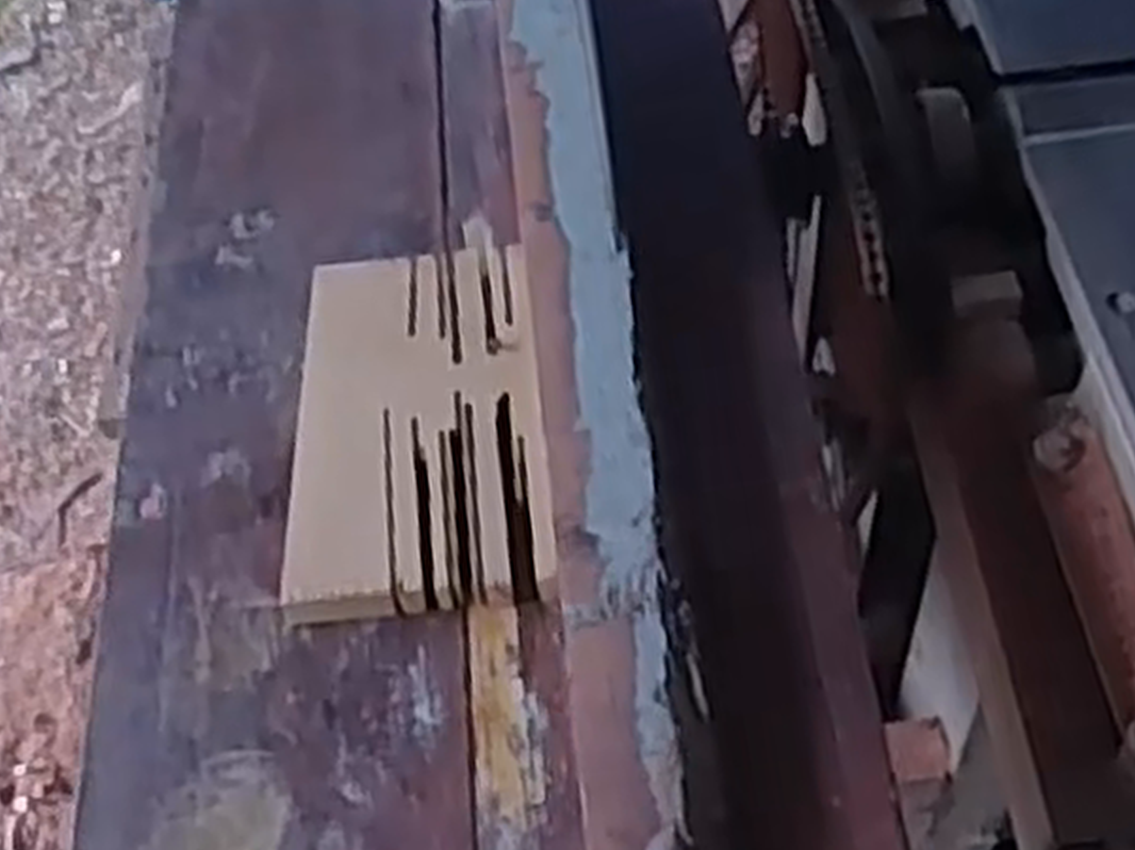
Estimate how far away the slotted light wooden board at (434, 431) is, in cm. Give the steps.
Opposite edges: (418, 256), (418, 613)
True size ~ 19.1 cm
Apparent size = 613 - 256 = 357 px
Focal length ~ 1490 px
Depth = focal length * true size / apparent size = 1490 * 19.1 / 357 = 79.7 cm
